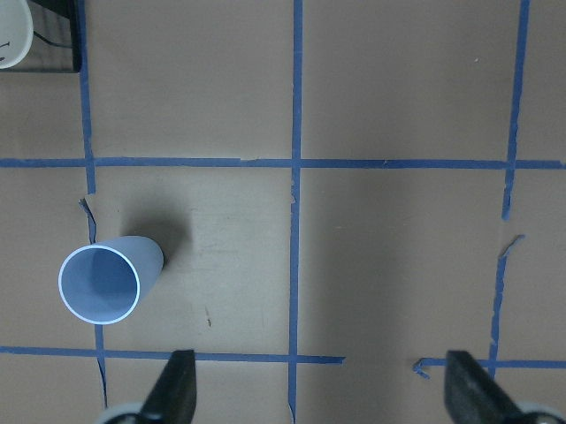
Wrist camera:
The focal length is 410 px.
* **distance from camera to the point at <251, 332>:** 50 cm.
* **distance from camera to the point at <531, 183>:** 46 cm.
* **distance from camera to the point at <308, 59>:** 45 cm.
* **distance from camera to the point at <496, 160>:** 46 cm.
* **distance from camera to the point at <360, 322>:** 49 cm.
